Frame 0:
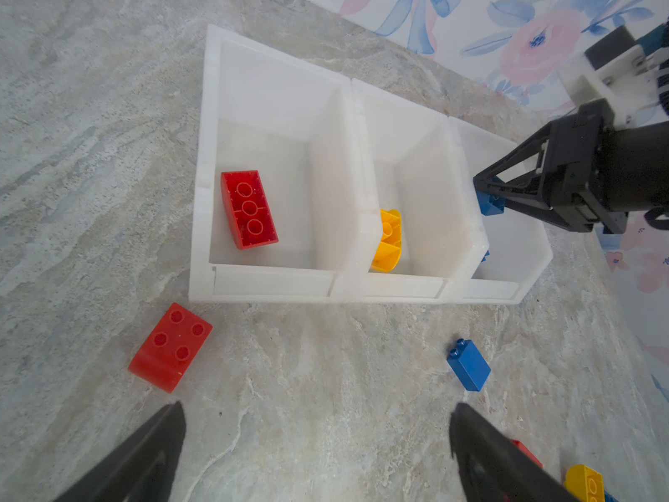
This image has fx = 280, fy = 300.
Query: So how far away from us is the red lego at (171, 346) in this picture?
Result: 7.3 in
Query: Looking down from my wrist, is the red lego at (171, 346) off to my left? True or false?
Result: True
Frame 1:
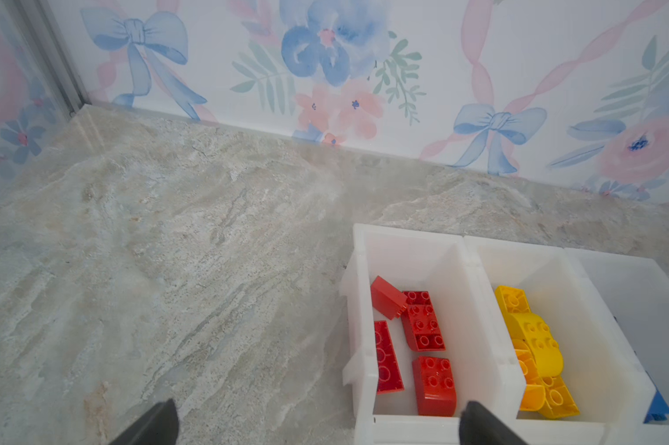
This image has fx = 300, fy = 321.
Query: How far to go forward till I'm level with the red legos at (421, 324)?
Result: 7.1 in
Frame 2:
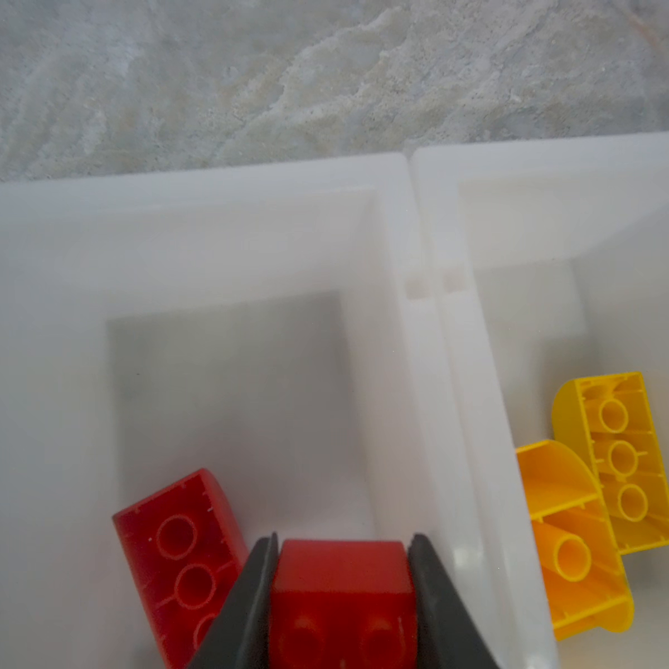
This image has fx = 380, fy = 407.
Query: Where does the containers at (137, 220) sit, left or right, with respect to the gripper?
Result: Left
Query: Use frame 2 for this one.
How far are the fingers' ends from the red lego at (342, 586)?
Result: 0.7 in
